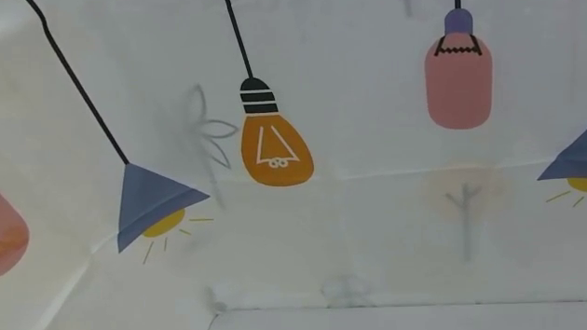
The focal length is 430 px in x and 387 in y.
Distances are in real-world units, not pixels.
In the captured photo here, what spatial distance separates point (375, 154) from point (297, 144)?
4.11 inches

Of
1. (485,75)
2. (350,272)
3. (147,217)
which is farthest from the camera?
(350,272)

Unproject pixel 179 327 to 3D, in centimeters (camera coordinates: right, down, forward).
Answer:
(-17.9, 29.2, 72.3)

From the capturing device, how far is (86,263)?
561 millimetres

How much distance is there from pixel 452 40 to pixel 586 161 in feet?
0.820

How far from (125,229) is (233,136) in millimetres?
197

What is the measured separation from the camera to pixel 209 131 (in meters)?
0.613

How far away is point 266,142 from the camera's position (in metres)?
0.588

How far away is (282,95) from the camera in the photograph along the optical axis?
0.541m

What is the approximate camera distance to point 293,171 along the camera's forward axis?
60.2 centimetres

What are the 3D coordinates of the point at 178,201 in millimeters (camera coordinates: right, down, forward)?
(-161, 59, 658)

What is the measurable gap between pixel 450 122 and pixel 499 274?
1.025ft

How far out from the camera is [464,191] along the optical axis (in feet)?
1.830

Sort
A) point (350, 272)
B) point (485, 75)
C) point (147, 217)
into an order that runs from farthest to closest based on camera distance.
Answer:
point (350, 272) → point (147, 217) → point (485, 75)

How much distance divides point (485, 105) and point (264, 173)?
1.017ft

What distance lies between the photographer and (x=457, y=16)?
0.441 metres

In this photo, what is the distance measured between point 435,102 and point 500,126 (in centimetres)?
8.8

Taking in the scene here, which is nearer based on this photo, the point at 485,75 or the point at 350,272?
the point at 485,75

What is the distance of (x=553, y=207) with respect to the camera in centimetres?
53.9

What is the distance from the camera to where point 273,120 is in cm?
56.6

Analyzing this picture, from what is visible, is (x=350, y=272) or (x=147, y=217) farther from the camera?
(x=350, y=272)

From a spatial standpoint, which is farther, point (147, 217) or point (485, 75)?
point (147, 217)

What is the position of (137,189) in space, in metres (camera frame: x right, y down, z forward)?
(-0.199, 0.037, 0.615)
